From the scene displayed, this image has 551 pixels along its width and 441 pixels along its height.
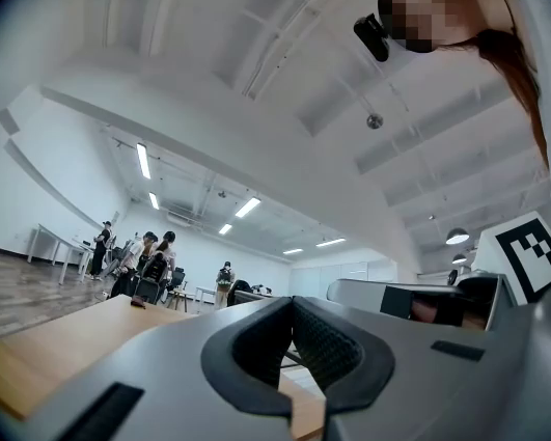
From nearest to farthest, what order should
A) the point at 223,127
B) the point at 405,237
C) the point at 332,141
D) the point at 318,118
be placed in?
1. the point at 223,127
2. the point at 318,118
3. the point at 332,141
4. the point at 405,237

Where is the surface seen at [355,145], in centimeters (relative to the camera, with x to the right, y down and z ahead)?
(156.5, -150.7, 271.0)

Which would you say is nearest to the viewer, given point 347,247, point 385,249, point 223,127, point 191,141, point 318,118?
point 191,141

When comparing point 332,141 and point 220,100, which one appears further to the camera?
point 332,141

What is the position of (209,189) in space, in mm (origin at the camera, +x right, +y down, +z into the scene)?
(-1903, -885, 4327)

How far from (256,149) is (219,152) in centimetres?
46.8

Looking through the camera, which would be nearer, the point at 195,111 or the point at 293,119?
the point at 195,111

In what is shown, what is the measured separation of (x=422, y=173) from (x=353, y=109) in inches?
92.36

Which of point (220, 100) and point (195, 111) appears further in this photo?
point (220, 100)

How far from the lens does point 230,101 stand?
5.873 ft

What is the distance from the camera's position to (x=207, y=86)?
1645mm

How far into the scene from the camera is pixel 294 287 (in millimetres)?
6185

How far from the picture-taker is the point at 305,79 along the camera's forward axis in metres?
1.775

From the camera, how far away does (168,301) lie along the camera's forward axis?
4243mm

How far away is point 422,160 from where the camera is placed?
2.378 m

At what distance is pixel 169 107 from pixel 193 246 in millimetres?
5371

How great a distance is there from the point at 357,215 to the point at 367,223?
409 mm

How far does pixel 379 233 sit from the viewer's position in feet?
10.112

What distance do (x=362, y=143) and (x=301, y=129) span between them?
1.299 m

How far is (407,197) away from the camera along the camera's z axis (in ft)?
10.657

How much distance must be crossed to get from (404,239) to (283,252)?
14.672ft

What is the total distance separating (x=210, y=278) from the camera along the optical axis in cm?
579.1

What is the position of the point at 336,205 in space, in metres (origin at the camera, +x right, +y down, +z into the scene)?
(0.988, -0.239, 2.411)
